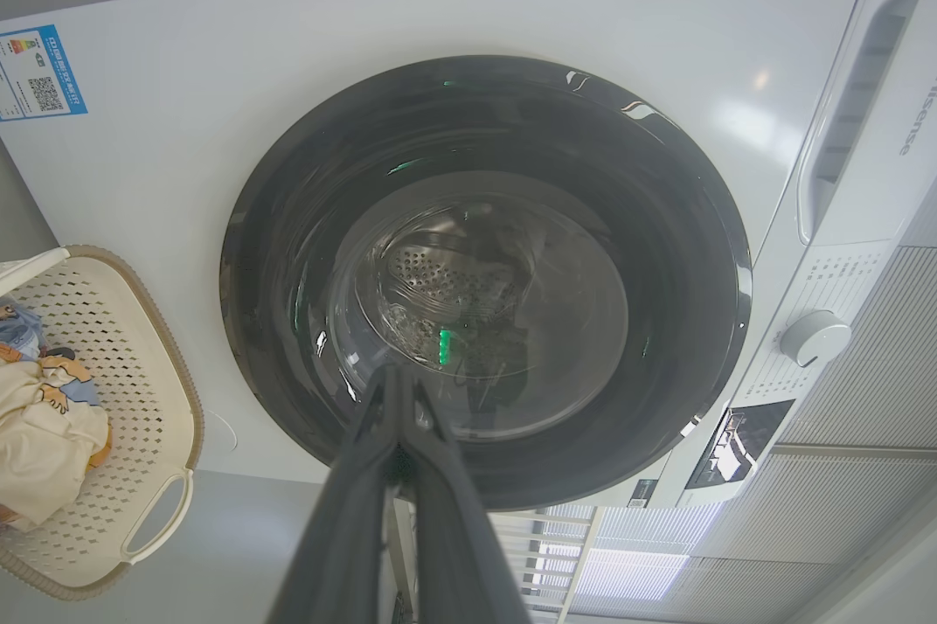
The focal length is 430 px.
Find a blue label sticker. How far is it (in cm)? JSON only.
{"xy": [16, 61], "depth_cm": 33.0}
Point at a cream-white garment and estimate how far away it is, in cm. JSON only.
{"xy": [24, 459], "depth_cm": 35.2}
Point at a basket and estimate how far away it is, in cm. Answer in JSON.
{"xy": [74, 284], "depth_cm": 40.3}
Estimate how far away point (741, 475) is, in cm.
51.2
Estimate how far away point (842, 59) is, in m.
0.26
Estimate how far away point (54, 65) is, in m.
0.33
